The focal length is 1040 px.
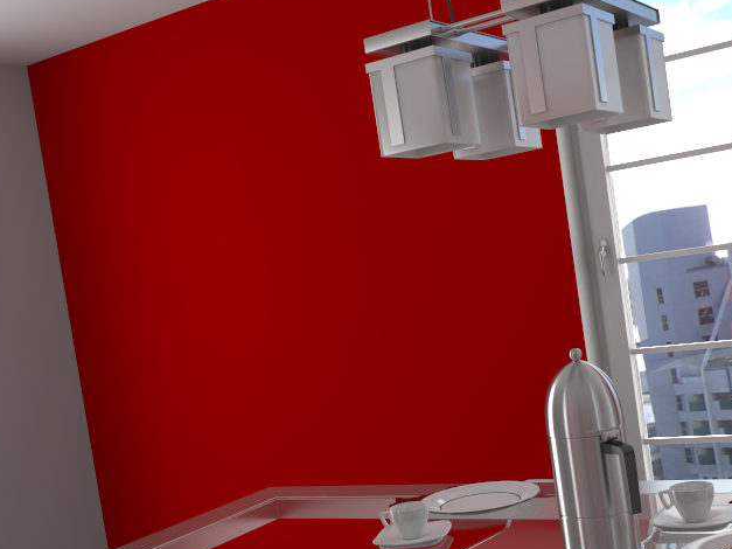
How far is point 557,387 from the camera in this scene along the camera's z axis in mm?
1359

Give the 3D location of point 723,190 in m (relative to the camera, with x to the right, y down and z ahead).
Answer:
(1.13, -0.26, 3.27)

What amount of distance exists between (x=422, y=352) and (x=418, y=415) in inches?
9.4

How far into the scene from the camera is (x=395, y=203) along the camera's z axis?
3.80 meters

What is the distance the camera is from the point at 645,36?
139cm

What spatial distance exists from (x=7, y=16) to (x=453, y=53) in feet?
10.3

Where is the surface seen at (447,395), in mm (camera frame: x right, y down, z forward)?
(298, 440, 3742)

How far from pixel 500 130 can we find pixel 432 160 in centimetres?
221

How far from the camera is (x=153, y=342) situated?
454cm

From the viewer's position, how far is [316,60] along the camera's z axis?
394cm

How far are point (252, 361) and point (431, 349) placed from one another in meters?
0.85

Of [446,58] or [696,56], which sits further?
[696,56]

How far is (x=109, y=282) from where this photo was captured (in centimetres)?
466

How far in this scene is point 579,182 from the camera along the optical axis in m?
3.54

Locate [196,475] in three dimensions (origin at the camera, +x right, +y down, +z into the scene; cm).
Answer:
(-73, 87, 447)

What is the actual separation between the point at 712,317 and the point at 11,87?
10.5 ft

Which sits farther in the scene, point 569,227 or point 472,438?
point 472,438

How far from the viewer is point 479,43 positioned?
1.44m

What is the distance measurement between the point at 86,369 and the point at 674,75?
2906 mm

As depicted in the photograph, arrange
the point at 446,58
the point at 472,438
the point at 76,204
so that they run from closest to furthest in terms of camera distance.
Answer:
the point at 446,58, the point at 472,438, the point at 76,204

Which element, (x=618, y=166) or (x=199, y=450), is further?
(x=199, y=450)

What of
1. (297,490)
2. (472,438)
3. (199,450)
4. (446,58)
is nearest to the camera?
(446,58)

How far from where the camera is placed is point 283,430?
418 centimetres
